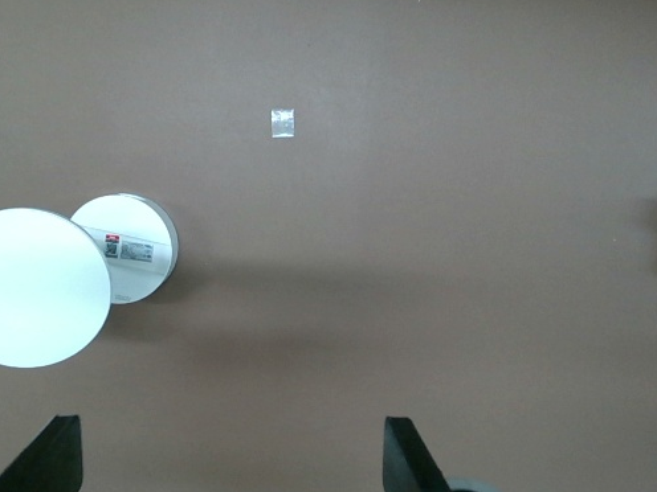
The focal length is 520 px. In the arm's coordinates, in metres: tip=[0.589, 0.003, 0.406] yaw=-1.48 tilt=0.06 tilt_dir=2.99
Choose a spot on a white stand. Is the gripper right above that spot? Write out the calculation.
White stand: pixel (131, 229)
Where the gripper would land: (262, 237)
Offset right in the image ~ -0.137 m
Offset up in the image ~ 0.016 m
Image right, in the arm's axes = (cos(yaw), sin(yaw)) = (cos(-1.48), sin(-1.48)) = (0.091, -0.996)
Image up, in the arm's axes = (-sin(yaw), cos(yaw)) = (0.996, 0.091)
Move = offset right * image right + offset up * image up = -0.137 * (0.091, -0.996) + 0.016 * (0.996, 0.091) = (0.003, 0.138) m
Target = tip + move = (0.589, 0.003) + (0.003, 0.138) = (0.592, 0.141) m
Length of the move = sqrt(0.003**2 + 0.138**2) = 0.138 m
Lined up (within 0.02 m)? 0.138 >= 0.02, so no
